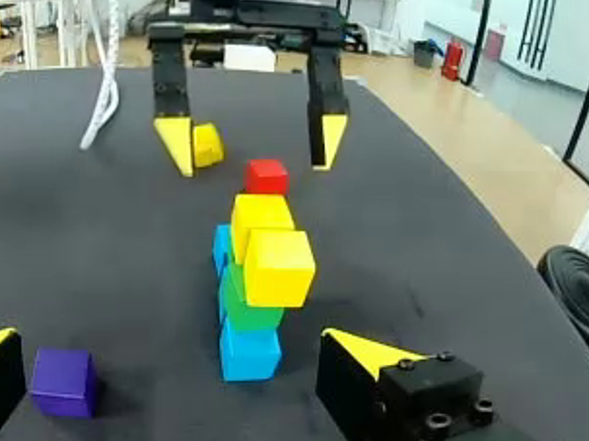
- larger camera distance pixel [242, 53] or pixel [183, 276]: pixel [242, 53]
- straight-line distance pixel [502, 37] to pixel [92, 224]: 184 in
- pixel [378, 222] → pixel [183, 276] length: 8 in
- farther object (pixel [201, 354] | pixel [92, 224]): pixel [92, 224]
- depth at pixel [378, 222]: 16 in
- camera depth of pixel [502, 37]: 148 in
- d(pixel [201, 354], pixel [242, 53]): 97 in
